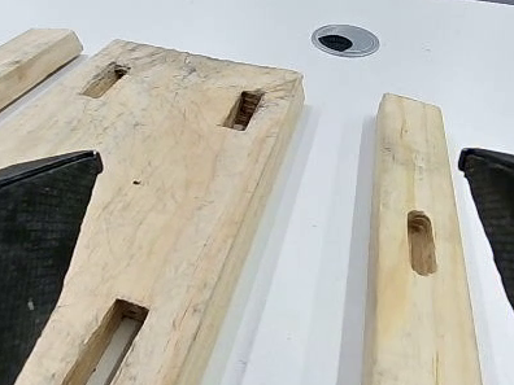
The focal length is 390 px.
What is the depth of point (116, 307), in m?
0.138
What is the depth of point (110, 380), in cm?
12.8
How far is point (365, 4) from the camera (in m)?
0.404
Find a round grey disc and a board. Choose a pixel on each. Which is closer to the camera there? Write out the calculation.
Round grey disc: pixel (343, 40), depth ≈ 34.4 cm
Board: pixel (421, 371), depth ≈ 12.9 cm
Comparison: 12.9 < 34.4
Closer: board
